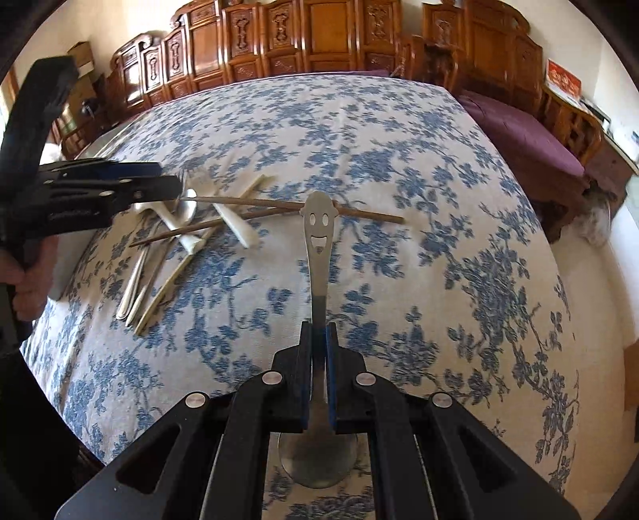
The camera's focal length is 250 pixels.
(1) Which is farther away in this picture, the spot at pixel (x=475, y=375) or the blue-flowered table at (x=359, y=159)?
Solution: blue-flowered table at (x=359, y=159)
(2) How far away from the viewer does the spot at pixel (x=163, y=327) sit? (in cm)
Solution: 16
